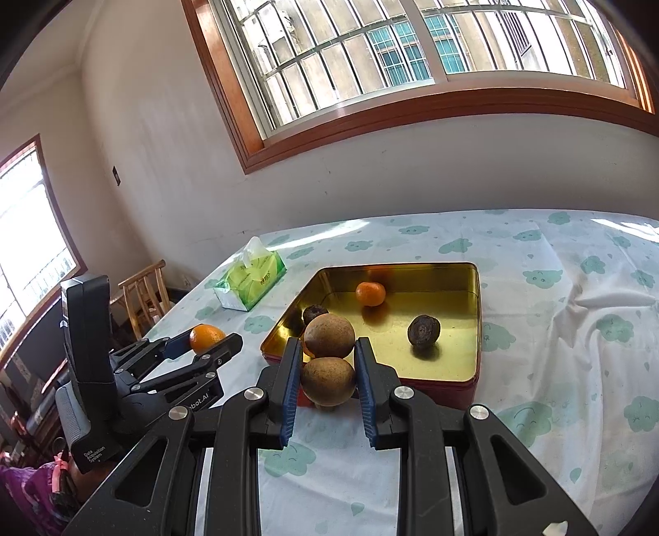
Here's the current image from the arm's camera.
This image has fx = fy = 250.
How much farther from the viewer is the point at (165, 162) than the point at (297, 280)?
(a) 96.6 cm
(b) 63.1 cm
(b)
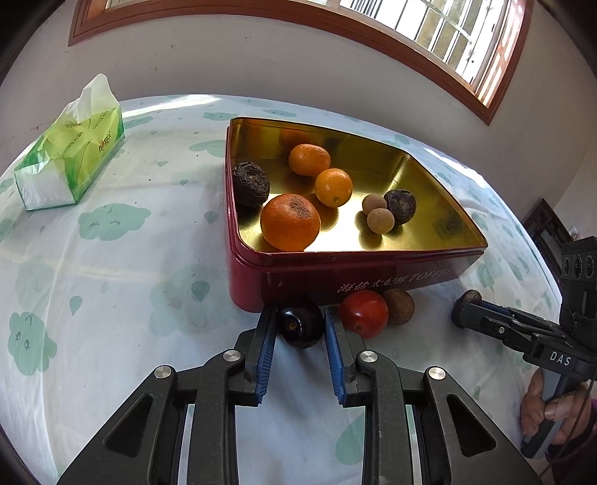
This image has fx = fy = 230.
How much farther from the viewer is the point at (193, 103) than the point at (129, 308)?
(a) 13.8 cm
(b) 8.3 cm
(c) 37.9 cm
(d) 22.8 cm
(d)
